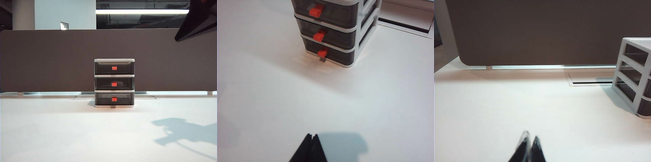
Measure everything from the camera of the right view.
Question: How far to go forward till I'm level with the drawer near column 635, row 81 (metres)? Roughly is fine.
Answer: 0.27 metres

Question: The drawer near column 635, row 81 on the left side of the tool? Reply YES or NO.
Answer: NO

